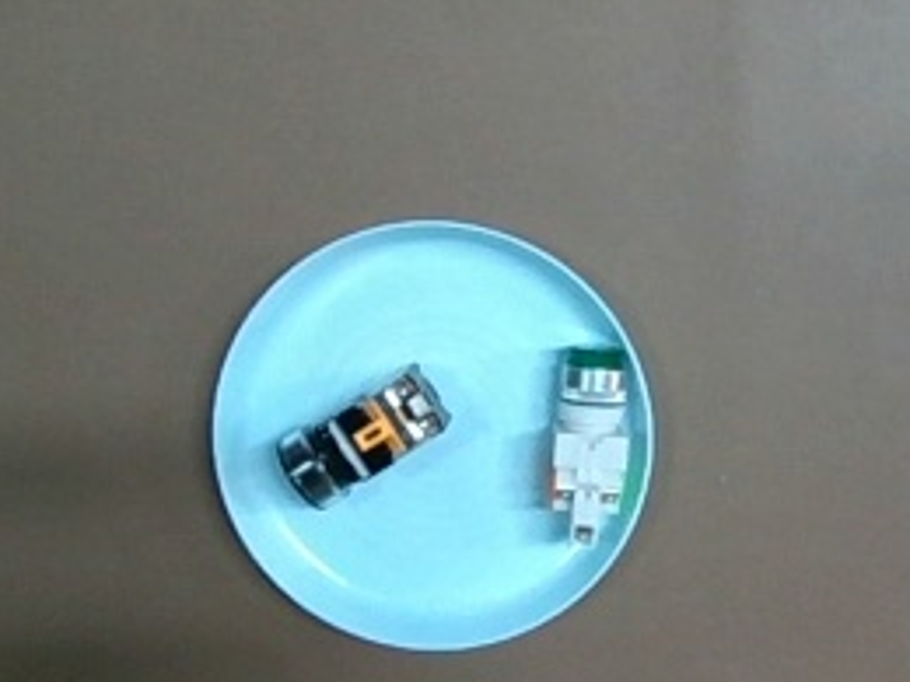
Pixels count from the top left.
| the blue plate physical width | 18.7 cm |
